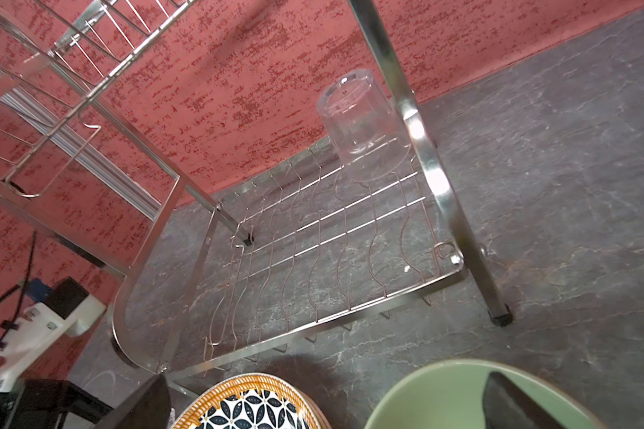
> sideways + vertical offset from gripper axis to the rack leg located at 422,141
6.5 centimetres to the right; 3.5 centimetres up
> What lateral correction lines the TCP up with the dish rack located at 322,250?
0.6 centimetres to the right
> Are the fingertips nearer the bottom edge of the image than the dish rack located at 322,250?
yes
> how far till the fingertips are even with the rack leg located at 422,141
roughly 13.2 centimetres
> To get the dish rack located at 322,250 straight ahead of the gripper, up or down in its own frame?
down
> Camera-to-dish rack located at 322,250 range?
roughly 42.2 centimetres
